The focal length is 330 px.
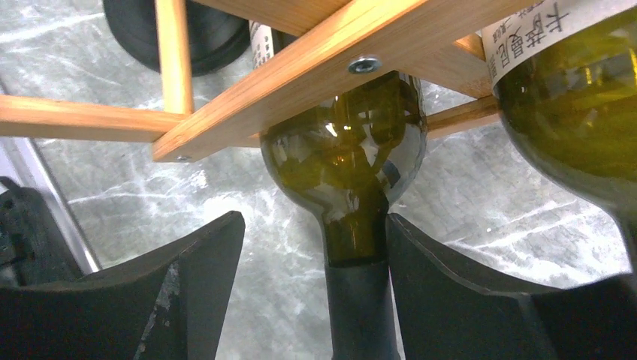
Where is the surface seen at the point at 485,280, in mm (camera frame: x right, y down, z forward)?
(36, 23, 72)

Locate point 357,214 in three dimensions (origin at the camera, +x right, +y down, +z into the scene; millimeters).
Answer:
(13, 15, 133)

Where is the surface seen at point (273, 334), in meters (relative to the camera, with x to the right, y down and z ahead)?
(-0.035, 0.107, 0.221)

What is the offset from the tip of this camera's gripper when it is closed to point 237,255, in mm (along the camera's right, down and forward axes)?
(-32, 15, -6)

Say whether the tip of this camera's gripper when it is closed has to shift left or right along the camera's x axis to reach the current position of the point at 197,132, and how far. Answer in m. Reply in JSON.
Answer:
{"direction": "left", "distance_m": 0.038}

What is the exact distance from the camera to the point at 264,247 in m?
0.227

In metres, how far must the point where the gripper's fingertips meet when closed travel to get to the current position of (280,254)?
0.088

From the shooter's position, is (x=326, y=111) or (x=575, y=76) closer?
(x=575, y=76)

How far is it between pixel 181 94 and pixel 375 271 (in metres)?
0.113

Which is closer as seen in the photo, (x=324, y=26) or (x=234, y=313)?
(x=324, y=26)

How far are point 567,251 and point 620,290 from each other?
0.785 ft

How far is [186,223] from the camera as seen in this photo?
0.752ft

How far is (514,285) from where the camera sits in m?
0.067

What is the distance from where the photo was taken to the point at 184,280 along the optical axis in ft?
0.298

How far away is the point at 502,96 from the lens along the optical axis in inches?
3.48

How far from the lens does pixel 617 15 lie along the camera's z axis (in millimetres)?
62

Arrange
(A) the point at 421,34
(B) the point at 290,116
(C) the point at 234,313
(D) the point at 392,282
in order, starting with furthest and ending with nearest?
(C) the point at 234,313 → (D) the point at 392,282 → (B) the point at 290,116 → (A) the point at 421,34

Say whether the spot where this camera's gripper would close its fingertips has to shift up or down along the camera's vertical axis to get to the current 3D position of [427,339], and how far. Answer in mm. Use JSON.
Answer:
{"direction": "down", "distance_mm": 24}

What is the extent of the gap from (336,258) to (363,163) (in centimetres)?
4.2

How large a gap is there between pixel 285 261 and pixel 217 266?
11.2 cm

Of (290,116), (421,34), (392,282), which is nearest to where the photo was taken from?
(421,34)

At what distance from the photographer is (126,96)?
0.239 metres

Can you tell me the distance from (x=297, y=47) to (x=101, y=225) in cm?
22.6

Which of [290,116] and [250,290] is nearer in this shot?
[290,116]

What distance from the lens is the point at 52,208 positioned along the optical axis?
0.229m

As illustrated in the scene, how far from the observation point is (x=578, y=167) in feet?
0.256

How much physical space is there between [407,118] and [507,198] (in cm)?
14.1
